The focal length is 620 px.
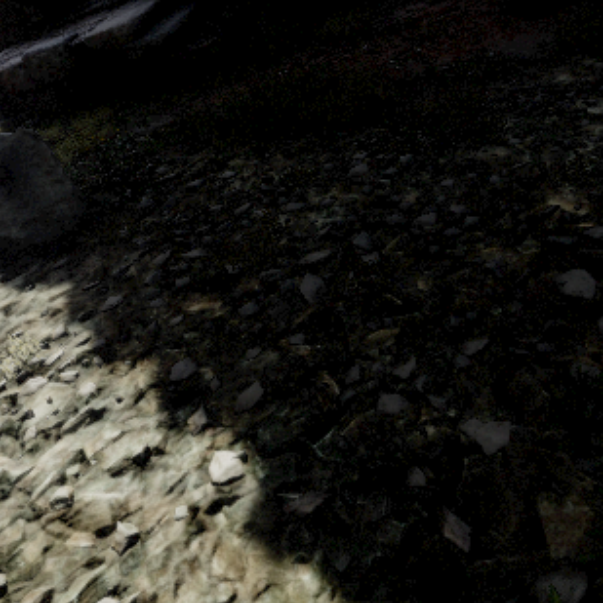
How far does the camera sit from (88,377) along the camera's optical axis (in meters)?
3.48

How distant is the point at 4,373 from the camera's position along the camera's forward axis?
366 cm

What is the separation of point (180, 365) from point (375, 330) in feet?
3.26

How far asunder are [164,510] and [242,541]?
391 millimetres

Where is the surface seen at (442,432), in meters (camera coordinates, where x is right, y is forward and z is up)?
(0.54, 2.48, -0.47)

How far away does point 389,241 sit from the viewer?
3628 millimetres

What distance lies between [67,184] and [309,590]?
394 cm

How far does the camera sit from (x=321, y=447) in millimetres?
2607

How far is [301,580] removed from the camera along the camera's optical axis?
2.21 metres

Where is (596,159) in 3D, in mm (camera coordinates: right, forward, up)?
(1806, 3628, 879)

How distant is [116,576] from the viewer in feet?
8.06

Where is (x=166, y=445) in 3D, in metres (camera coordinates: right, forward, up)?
(-0.57, 2.89, -0.59)

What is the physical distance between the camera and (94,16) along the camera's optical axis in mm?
10661

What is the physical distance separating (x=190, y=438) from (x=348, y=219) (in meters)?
1.69

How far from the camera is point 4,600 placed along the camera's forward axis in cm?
253

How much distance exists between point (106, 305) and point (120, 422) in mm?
1115

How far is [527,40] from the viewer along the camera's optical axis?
5.68 m

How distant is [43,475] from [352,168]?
274 centimetres
